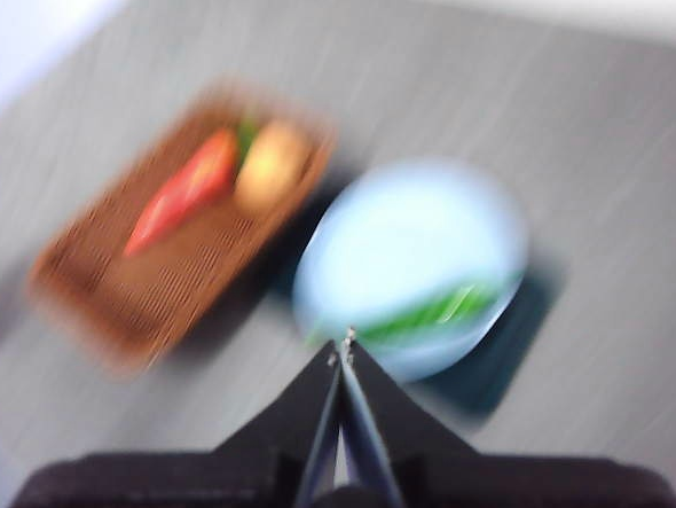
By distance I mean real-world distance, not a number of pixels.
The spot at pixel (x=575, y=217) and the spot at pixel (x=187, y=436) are 418 mm apart.
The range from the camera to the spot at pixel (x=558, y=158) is 547 mm.
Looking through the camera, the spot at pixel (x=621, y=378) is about 419 mm away.
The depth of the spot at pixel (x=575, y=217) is 506 mm.
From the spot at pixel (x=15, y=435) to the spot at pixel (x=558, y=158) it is 604 mm.
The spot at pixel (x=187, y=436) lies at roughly 460 mm from the camera.
